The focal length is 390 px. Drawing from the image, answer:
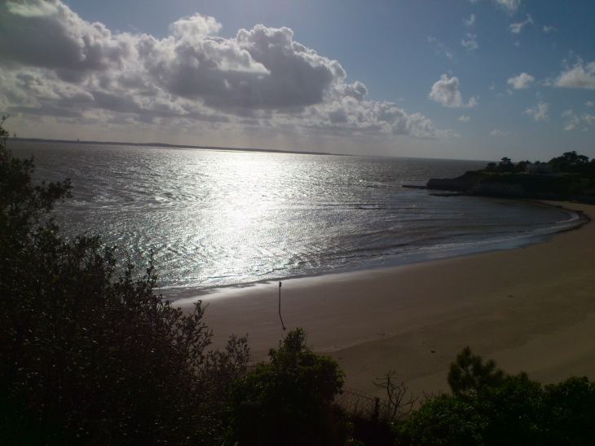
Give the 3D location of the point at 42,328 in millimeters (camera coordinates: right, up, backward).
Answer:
(-2801, -1165, -4320)

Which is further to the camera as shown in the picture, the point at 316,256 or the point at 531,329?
the point at 316,256

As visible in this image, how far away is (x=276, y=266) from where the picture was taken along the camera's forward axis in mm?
25828

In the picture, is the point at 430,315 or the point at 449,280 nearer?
the point at 430,315

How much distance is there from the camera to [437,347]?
13039 mm

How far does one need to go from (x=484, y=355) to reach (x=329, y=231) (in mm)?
24520

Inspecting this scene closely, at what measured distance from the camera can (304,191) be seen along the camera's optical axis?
72625mm

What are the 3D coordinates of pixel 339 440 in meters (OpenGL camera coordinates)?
(0.60, -3.13, -5.65)

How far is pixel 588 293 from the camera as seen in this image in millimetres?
19094

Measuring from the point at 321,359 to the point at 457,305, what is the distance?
45.4 ft

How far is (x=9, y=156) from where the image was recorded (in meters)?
11.4

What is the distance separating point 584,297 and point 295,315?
13762mm

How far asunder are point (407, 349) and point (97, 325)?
1065 cm

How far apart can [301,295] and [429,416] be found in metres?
13.9

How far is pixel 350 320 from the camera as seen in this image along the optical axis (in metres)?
16.3

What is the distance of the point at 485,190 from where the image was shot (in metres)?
78.9

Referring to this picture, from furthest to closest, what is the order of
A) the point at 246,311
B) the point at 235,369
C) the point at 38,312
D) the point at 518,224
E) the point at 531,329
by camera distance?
the point at 518,224 → the point at 246,311 → the point at 531,329 → the point at 235,369 → the point at 38,312

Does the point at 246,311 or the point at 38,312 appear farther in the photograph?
the point at 246,311

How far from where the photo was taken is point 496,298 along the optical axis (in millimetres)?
18828

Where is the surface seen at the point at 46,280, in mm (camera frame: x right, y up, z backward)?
(-3240, -748, -5078)

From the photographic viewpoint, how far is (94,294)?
533cm

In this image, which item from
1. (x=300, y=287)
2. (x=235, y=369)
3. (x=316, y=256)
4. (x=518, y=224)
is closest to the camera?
(x=235, y=369)

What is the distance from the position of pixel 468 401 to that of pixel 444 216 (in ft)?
149
